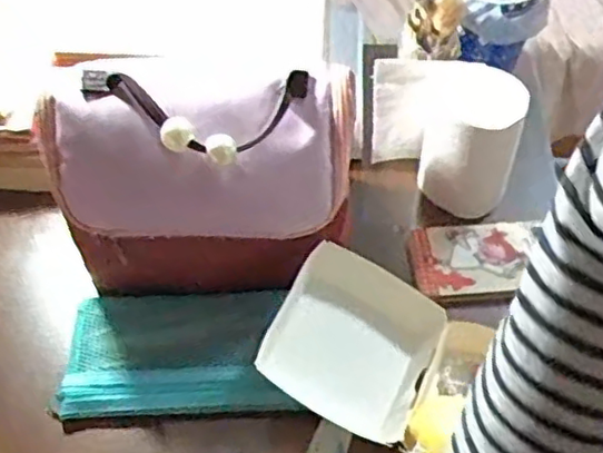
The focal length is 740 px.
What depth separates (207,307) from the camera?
2.073 ft

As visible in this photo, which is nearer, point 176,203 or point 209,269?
point 176,203

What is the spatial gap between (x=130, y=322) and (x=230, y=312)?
85 mm

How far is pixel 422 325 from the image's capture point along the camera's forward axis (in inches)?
23.58

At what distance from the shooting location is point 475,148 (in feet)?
2.098

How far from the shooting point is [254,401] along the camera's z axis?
57.9cm

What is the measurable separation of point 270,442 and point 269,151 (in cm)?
22.5

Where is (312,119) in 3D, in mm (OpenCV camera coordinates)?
(8, -79, 550)

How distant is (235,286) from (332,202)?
122mm

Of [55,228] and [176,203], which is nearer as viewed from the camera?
[176,203]

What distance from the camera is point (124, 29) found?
3.064 feet

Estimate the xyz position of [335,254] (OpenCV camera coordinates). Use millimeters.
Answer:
(27, 22, 591)

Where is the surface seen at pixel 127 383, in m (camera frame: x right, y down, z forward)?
(-0.138, 0.125, 0.587)

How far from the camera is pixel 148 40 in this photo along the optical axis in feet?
3.129

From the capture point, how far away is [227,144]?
53.0 centimetres

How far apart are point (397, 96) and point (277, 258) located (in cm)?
20.0

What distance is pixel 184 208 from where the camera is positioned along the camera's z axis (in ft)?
1.799

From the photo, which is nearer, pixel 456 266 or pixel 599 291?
pixel 599 291

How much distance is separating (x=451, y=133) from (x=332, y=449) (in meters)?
0.323

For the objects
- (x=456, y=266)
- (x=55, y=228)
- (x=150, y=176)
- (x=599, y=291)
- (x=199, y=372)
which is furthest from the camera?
(x=55, y=228)

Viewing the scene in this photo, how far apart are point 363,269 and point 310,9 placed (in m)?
0.506

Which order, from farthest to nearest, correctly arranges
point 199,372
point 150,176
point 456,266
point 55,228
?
point 55,228
point 456,266
point 199,372
point 150,176

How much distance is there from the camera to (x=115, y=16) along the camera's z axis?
910 millimetres
